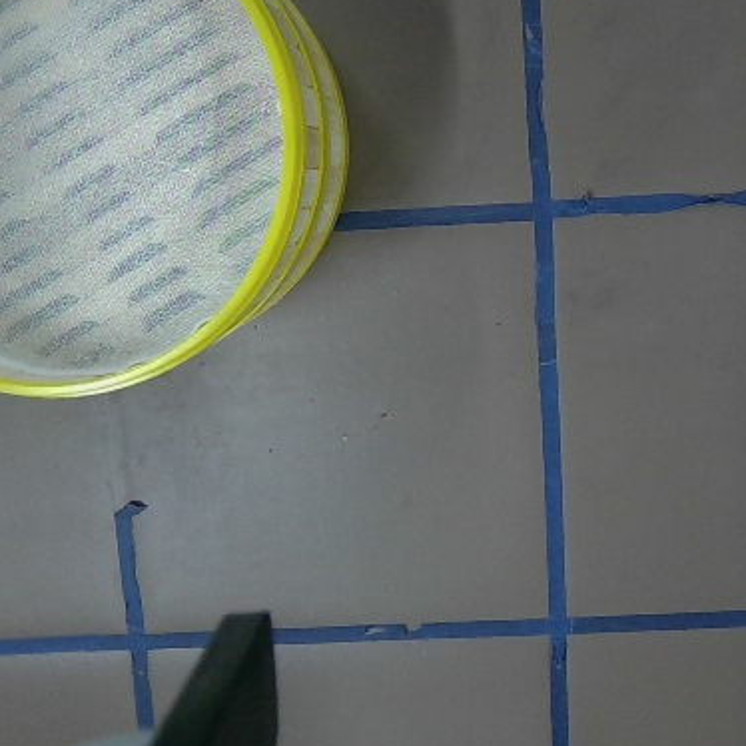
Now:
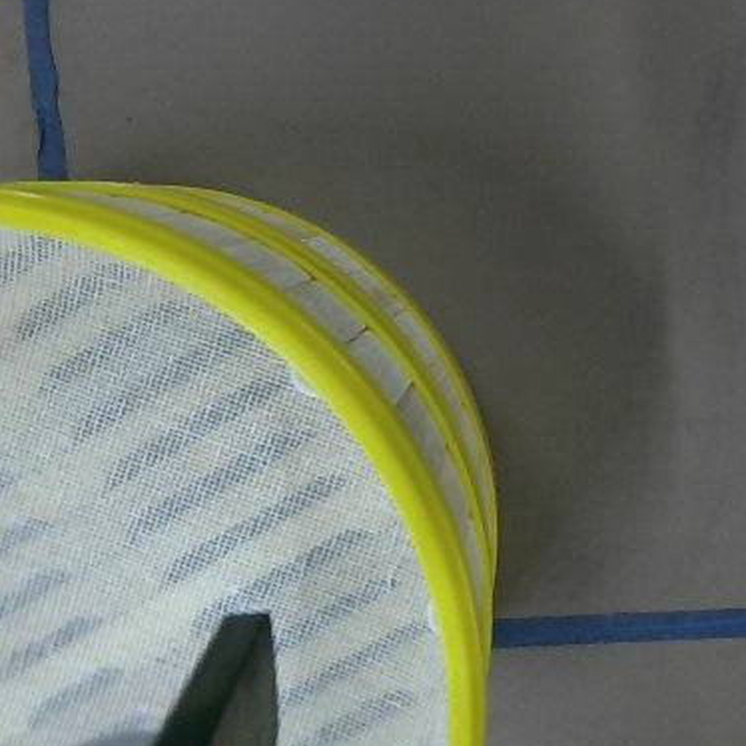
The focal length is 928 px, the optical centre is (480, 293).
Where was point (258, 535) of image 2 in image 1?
[191, 86]
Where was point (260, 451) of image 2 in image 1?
[192, 38]
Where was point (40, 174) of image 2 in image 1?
out of view
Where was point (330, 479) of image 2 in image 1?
[231, 54]
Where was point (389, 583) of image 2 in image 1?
[264, 113]
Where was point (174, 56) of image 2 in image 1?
out of view
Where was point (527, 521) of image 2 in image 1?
[366, 148]
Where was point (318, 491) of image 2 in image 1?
[224, 61]
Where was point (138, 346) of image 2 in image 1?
out of view
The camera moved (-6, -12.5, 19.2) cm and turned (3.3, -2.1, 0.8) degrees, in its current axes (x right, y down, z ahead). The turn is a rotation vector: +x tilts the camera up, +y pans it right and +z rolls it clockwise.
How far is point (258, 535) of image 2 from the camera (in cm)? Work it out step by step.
Match in image 1: (191, 86)
Lens distortion: small
Corrected for the turn = (191, 86) rotated by (-3.3, 2.1, -0.8) degrees = (228, 147)
Disparity in y = 147 − 535 = -388 px
Pixels from centre = 147 − 293 = -146 px
Depth = (focal length × move down − pixels from centre × move ahead) / disparity = (928 × (-12.5) − (-146) × 19.2) / (-388) = (-11600 − (-2803.2)) / (-388) = -8796.8 / (-388) = 22.7 cm
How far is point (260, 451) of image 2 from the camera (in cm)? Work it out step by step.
Match in image 1: (192, 38)
Lens distortion: small
Corrected for the turn = (192, 38) rotated by (-3.3, 2.1, -0.8) degrees = (230, 101)
Disparity in y = 101 − 451 = -350 px
Pixels from centre = 101 − 293 = -192 px
Depth = (focal length × move down − pixels from centre × move ahead) / disparity = (928 × (-12.5) − (-192) × 19.2) / (-350) = (-11600 − (-3686.4)) / (-350) = -7913.6 / (-350) = 22.6 cm
